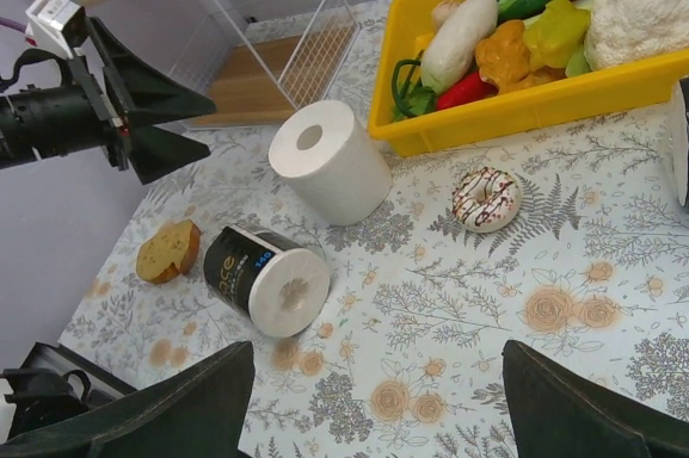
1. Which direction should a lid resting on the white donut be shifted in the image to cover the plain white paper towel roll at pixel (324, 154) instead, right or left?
left
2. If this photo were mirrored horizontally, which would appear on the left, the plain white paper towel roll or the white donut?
the white donut
